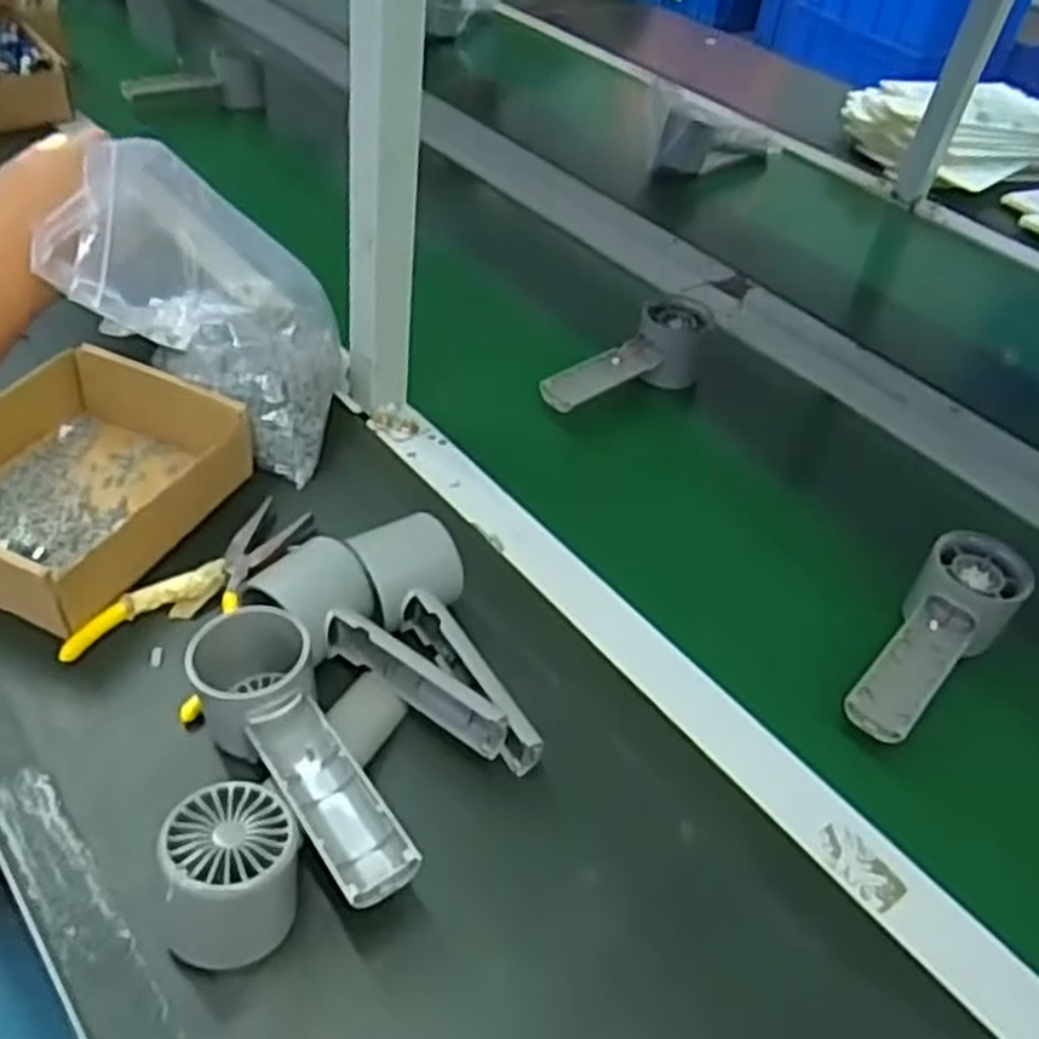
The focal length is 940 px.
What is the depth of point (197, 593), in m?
0.530
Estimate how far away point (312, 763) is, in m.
0.412
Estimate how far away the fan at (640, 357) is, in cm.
72.5
